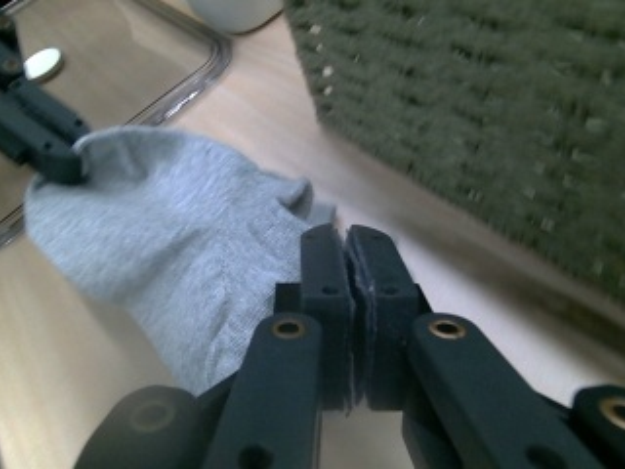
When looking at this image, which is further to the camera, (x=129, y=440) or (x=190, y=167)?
(x=190, y=167)

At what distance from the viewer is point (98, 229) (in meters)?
0.138

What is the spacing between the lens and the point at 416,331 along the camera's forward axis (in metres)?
0.070

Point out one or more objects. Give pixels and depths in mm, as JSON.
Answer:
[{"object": "grey sock", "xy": [172, 243], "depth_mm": 134}]

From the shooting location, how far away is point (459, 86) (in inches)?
5.01

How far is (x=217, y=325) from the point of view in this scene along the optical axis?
0.387 ft

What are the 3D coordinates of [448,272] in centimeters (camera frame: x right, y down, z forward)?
(5.1, 1.4, 16.1)

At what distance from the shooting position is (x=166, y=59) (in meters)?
0.286

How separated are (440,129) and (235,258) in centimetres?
8.3

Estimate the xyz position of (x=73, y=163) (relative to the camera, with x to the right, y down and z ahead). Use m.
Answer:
(-0.093, -0.028, 0.161)

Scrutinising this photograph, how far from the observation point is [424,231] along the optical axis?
0.172 metres

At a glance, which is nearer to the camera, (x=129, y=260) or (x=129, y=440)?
(x=129, y=440)

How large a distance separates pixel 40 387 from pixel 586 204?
0.218 meters

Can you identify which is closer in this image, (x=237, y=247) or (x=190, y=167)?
(x=237, y=247)

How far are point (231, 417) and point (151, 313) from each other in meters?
0.089

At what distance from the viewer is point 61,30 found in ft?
1.168

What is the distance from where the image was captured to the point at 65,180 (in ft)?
0.538
